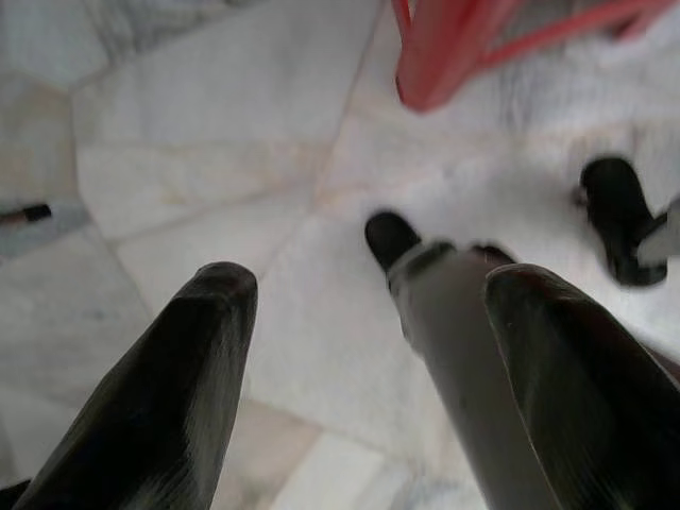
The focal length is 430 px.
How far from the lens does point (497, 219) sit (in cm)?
62.8

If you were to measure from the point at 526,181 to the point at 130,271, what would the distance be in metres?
0.618

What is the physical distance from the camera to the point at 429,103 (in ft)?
1.863

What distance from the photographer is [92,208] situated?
2.171 ft

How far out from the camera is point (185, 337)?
0.067m

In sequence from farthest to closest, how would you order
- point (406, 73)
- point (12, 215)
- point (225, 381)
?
point (12, 215)
point (406, 73)
point (225, 381)

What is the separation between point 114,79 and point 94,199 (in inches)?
7.24

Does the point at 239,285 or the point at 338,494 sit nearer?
the point at 239,285

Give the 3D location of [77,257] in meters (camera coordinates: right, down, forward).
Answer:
(-0.428, 0.006, 0.674)

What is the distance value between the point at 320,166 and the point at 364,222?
10.6 centimetres

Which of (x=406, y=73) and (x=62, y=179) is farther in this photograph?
(x=62, y=179)

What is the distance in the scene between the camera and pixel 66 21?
63.0cm

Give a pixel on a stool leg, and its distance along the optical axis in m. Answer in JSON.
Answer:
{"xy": [436, 58], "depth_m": 0.444}

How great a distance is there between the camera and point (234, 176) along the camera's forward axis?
0.644 m

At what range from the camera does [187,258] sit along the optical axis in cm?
66.4

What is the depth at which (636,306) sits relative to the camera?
2.054ft

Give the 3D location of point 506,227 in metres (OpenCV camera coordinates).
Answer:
(0.235, -0.038, 0.628)

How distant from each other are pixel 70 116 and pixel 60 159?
0.069 meters
